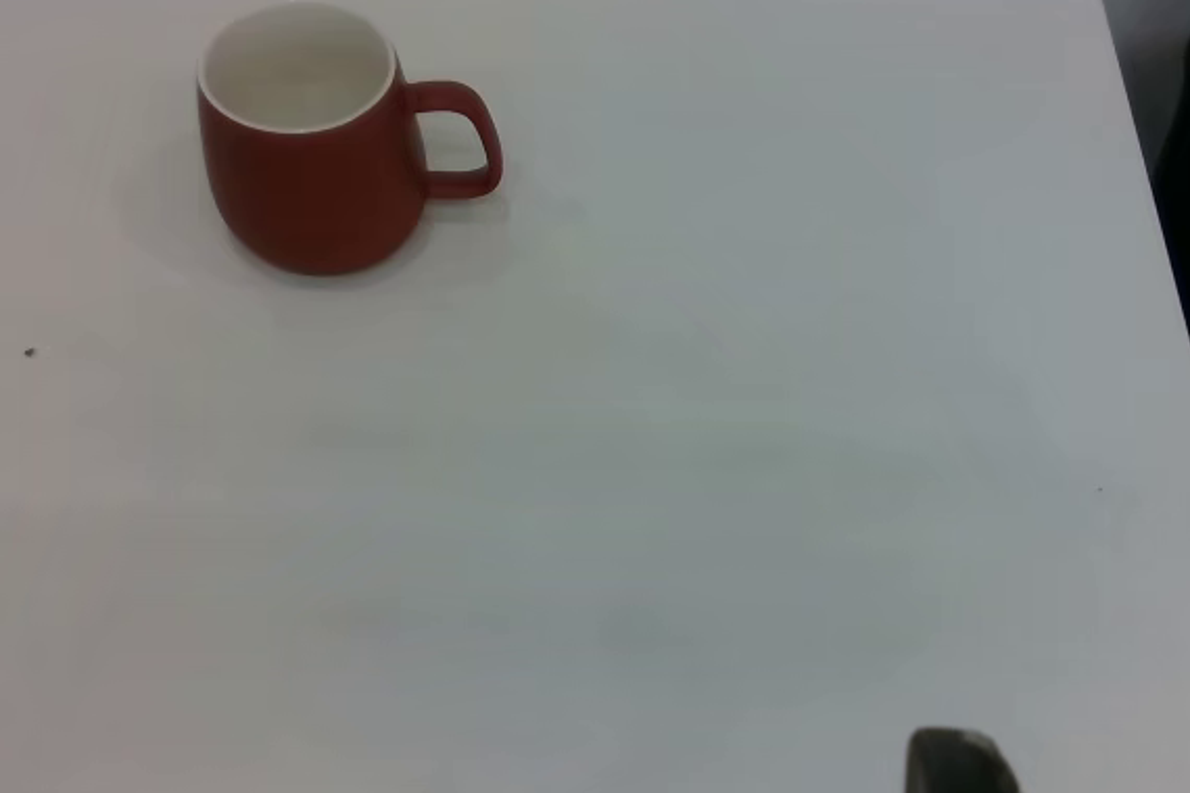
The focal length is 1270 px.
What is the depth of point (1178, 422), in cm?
54.2
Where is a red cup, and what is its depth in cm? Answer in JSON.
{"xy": [314, 145], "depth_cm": 48.5}
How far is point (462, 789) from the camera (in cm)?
44.0
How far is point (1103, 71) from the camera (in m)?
0.65
